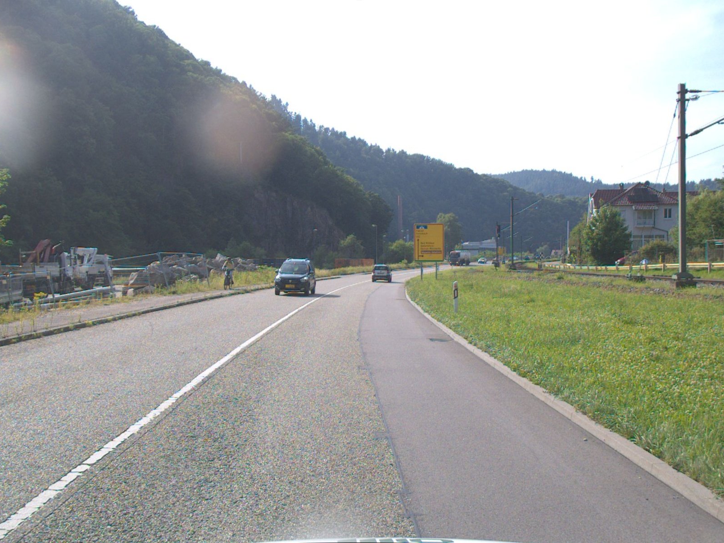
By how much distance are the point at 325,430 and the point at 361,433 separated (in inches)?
14.6

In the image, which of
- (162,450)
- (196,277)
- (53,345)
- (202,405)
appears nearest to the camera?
(162,450)

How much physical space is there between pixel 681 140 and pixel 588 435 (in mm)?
24842

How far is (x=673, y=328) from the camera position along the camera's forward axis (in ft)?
47.0

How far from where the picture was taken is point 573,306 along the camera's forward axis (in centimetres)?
2183

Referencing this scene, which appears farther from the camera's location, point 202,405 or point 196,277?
point 196,277

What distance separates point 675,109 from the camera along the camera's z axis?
2874cm

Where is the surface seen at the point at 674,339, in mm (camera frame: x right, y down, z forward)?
(5317, 1101, 12462)

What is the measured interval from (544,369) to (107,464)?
6086 mm

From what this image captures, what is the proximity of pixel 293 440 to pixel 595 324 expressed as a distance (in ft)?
33.7

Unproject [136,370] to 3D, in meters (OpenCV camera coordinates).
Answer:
(-3.32, 1.39, 10.78)

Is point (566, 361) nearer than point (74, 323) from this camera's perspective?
Yes

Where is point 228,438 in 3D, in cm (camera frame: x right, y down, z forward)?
(-123, 147, 673)

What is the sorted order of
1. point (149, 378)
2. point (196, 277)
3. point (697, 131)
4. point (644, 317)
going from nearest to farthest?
1. point (149, 378)
2. point (644, 317)
3. point (697, 131)
4. point (196, 277)

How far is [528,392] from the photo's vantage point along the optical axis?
30.7 feet

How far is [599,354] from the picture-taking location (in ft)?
36.5

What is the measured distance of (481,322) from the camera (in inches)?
682

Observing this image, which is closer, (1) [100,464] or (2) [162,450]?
(1) [100,464]

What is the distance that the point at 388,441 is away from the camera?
671 centimetres

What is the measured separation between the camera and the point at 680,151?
28.7 m

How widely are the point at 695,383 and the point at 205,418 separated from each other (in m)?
5.49

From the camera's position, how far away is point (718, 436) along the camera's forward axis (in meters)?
6.02

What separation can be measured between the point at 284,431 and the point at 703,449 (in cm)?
364
